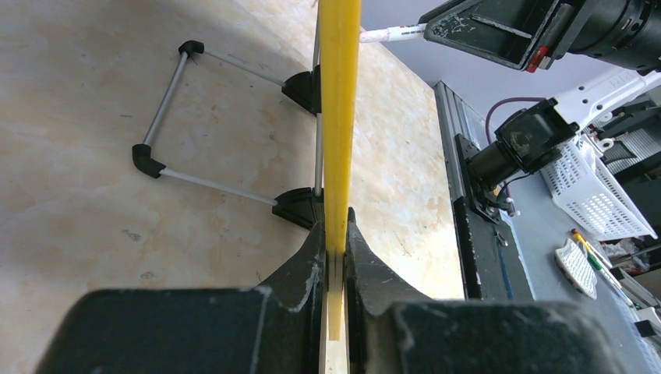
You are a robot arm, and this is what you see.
Where along the depth axis is the point at [295, 109], counting from the camera? Measure in cm. Answer: 36.6 cm
Are the camera and the point at [80, 139] separated by more than 40 cm? Write 1 for yes and 0 for no. Answer: 0
What's the camera's distance to the point at [215, 73]? Measure in cm. Answer: 31.8 cm
How far from the camera would you say the point at [397, 209] is? Measure in cm. Answer: 38.3 cm
Say which is nearer to the lens: the point at [540, 218] or the point at [145, 146]. Answer: the point at [145, 146]
What is the distance between the camera and the point at [152, 216]? Measure in cm. Answer: 20.8 cm
Please determine how far apart the point at [215, 73] and the point at [540, 218] are. Measure in cm. Answer: 66.8 cm
What's the spatial distance between the point at [145, 146] and the point at [152, 216]? Measure in cm. Answer: 5.1 cm
